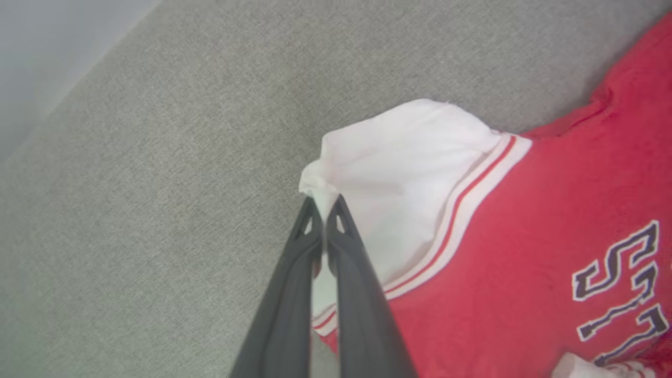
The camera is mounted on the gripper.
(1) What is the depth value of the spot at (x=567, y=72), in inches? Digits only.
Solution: 6.3
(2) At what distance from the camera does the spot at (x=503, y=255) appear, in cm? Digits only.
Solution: 16.6
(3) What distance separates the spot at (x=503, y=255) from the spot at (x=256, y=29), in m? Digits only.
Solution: 0.223
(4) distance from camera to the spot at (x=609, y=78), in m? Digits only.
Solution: 0.153
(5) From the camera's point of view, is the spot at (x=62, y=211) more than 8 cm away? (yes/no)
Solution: Yes
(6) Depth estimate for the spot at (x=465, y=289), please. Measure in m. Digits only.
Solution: 0.167
